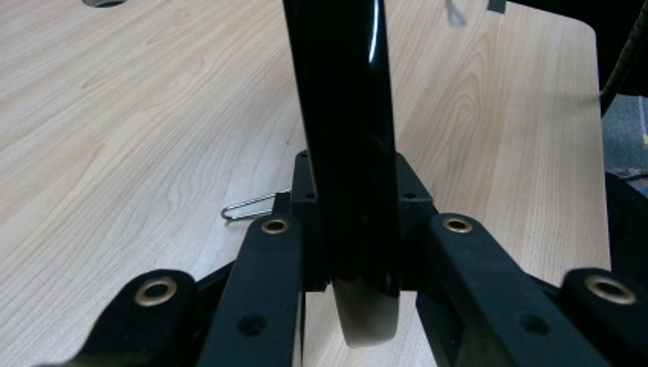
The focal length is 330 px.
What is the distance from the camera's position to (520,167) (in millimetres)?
260

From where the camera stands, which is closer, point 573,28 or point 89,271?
point 89,271

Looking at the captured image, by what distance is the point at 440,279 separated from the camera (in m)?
0.070

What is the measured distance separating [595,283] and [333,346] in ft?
0.467

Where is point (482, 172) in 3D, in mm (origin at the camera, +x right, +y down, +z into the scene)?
(122, -9, 254)

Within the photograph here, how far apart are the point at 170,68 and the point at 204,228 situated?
0.567 ft

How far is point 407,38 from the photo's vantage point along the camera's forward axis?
35.2cm

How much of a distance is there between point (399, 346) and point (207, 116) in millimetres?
215

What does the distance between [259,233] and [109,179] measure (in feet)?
0.665

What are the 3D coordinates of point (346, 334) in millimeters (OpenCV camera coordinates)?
(6, 42, 92)

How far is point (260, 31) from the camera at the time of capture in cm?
34.3

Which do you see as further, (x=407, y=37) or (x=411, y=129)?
(x=407, y=37)

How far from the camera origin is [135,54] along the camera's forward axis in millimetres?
308

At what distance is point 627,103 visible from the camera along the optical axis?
4.367 ft

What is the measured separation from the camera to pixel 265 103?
281 mm

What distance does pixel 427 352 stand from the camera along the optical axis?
0.178 metres

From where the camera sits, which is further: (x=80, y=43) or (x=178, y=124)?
(x=80, y=43)

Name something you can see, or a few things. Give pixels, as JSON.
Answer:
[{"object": "small wire clip", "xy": [249, 207]}]
